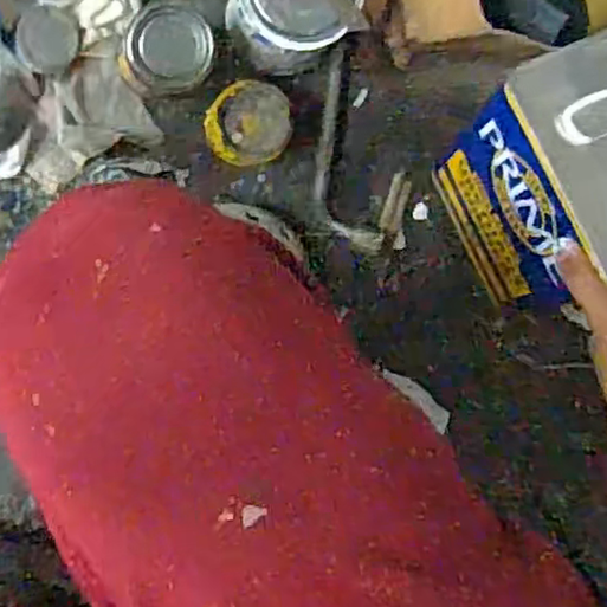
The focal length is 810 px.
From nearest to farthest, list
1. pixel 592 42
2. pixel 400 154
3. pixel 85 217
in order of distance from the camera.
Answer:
1. pixel 85 217
2. pixel 592 42
3. pixel 400 154

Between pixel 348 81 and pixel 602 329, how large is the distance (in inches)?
13.80

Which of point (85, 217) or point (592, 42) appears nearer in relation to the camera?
point (85, 217)

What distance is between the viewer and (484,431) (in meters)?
0.769

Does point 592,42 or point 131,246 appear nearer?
point 131,246

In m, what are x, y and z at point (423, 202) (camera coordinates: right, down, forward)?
(0.118, -0.105, 0.808)

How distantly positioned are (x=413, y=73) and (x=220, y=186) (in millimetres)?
219

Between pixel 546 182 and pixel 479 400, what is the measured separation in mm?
278

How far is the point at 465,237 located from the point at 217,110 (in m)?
0.256

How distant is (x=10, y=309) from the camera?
0.363 m

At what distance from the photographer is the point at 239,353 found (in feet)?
1.390

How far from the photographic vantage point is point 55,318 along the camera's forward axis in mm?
376

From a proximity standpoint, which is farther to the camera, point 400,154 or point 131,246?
point 400,154

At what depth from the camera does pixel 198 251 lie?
16.22 inches

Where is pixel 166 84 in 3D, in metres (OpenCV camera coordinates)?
(-0.131, -0.209, 0.736)

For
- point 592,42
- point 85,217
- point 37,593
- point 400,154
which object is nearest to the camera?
point 85,217

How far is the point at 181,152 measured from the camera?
0.759 meters

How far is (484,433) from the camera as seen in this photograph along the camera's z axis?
0.768 meters

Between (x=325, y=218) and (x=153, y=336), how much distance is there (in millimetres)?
412

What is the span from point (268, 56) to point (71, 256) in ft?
1.154

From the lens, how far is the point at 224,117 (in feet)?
2.291

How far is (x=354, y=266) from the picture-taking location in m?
0.806

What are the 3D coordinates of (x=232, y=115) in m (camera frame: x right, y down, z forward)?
(-0.064, -0.169, 0.696)
